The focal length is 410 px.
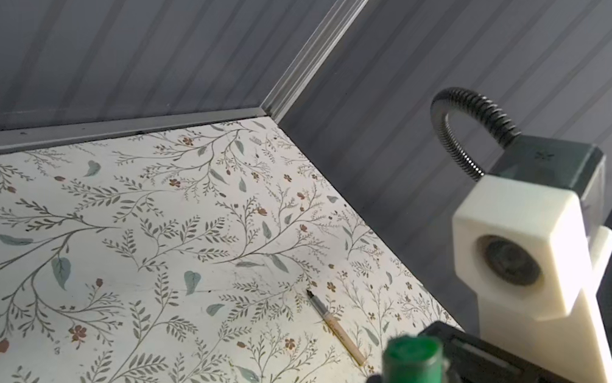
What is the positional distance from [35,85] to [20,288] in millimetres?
214

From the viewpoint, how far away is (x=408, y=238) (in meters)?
0.85

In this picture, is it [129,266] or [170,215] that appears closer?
[129,266]

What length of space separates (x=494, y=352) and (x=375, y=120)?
2.350 feet

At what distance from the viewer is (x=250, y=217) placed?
642 mm

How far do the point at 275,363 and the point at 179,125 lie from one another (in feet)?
1.24

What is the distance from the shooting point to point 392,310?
0.68 m

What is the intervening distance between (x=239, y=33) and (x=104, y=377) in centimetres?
46.7

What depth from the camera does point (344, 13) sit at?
0.80m

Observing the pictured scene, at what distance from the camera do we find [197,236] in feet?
1.85

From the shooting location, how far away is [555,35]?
62.6 centimetres

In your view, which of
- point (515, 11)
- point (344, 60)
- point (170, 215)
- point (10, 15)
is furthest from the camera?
point (344, 60)

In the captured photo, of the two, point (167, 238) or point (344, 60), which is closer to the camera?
point (167, 238)

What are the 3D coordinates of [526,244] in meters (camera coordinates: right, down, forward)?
(0.056, 0.013, 0.095)

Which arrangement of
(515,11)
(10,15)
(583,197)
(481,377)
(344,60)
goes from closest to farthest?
(583,197) → (481,377) → (10,15) → (515,11) → (344,60)

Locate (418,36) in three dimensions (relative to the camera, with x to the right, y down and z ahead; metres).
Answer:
(0.217, -0.280, 0.750)

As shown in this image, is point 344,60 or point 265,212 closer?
point 265,212

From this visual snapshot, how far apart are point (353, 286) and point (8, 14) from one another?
1.654 ft

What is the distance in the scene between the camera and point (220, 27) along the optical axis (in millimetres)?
633

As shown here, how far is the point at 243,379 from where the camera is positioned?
0.47m

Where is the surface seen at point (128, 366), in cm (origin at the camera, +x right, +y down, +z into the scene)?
(-14.8, 14.2, 42.4)

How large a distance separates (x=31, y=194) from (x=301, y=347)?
0.32m

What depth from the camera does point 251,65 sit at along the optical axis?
0.78 m
